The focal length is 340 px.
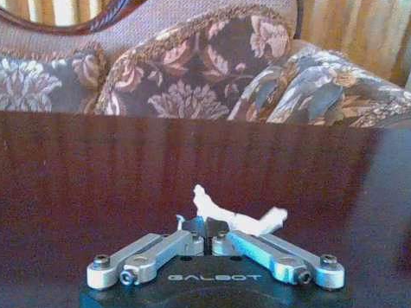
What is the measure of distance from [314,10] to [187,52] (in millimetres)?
1183

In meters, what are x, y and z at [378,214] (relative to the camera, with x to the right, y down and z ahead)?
(0.150, 0.052, 0.302)

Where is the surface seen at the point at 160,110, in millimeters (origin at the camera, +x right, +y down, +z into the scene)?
(-170, -165, 1268)

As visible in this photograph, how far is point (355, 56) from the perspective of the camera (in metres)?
2.239

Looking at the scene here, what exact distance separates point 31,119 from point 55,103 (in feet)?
3.212

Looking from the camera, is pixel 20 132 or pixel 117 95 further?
pixel 117 95

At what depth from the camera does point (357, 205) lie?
1.013 ft

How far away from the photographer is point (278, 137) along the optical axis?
416 millimetres

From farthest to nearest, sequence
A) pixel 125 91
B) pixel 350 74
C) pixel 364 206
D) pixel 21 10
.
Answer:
pixel 21 10 → pixel 125 91 → pixel 350 74 → pixel 364 206

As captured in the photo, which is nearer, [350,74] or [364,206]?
[364,206]

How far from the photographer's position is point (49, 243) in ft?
0.750

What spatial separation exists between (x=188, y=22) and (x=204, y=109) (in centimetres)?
33.6

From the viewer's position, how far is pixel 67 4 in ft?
6.112

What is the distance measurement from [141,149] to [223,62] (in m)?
1.004

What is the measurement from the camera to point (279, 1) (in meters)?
1.435

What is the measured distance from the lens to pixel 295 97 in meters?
0.891

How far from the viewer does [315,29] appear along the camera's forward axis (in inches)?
83.60
